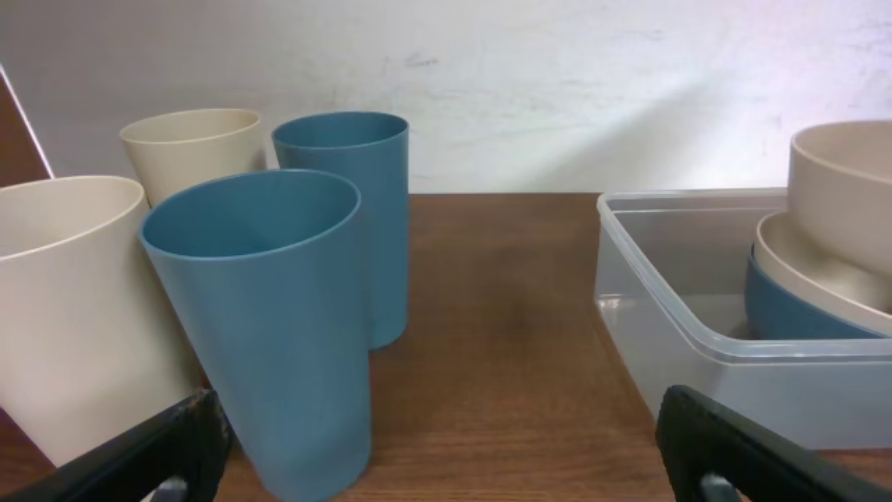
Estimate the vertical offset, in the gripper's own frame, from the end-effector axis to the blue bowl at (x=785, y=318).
Down: 102 mm.
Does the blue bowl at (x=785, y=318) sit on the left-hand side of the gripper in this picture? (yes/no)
No.
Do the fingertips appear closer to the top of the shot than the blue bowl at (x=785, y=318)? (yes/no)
No.
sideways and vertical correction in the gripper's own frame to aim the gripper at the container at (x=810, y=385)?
Right: 189 mm, down: 92 mm.
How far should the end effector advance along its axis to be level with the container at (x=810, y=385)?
108 mm.
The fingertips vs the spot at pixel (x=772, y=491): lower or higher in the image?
Higher.
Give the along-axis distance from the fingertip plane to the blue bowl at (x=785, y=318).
183 mm.
